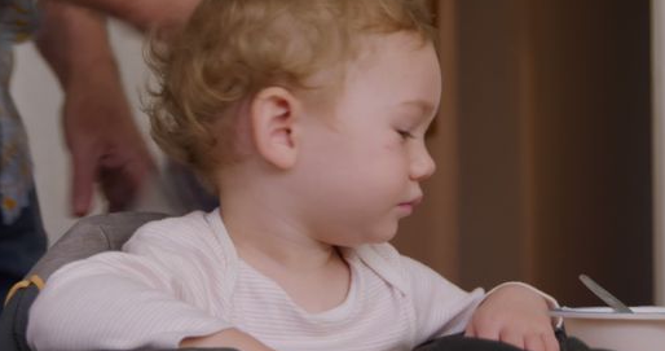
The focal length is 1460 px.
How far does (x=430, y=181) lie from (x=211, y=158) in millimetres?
3288

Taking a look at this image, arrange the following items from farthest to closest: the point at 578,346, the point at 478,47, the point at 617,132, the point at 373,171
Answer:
the point at 617,132, the point at 478,47, the point at 373,171, the point at 578,346

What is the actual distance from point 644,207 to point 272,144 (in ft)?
18.8

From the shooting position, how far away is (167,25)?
3.74 feet

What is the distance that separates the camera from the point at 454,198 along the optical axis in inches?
185

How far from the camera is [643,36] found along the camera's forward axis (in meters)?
6.68

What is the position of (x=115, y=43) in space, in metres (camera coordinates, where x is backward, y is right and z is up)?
(-2.57, -0.38, 0.23)

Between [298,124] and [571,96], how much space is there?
15.9 feet

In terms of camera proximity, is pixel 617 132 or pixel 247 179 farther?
pixel 617 132

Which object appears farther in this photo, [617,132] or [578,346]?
[617,132]

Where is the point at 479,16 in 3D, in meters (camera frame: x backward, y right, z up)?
(-5.42, 0.55, 0.59)

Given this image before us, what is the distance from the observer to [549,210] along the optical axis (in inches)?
220

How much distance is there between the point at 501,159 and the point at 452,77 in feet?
2.09

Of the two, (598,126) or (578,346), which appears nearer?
(578,346)

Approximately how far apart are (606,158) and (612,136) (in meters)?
0.13

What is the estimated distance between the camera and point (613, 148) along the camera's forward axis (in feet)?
21.3

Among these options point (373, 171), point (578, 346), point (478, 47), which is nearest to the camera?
point (578, 346)

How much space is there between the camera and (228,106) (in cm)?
124

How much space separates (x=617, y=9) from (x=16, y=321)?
5.76 meters

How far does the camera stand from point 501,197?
5416 mm

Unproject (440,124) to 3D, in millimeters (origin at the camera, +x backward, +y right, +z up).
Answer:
(-4617, 342, 160)

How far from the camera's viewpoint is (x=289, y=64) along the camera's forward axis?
121 cm

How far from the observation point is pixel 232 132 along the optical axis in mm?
1242
